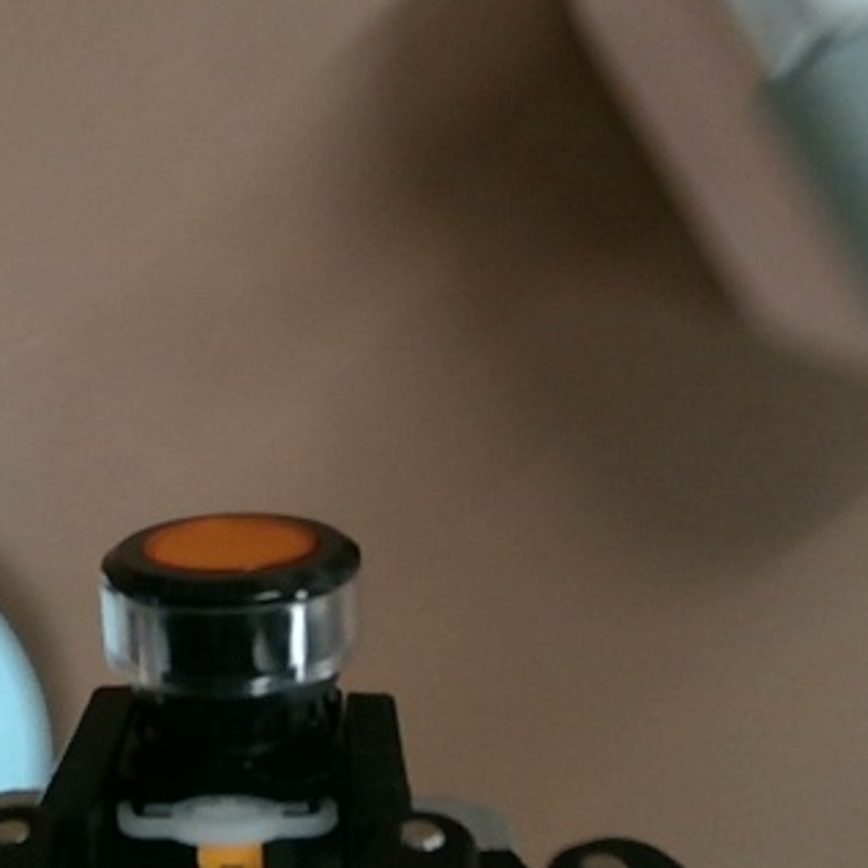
(1) Jaw opening for the orange switch? (Unit: metres) Answer in JSON.
Solution: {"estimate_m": 0.031}
(2) How far does the camera sit from the orange switch? (Unit: metres) Answer in JSON.
Solution: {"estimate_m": 0.125}
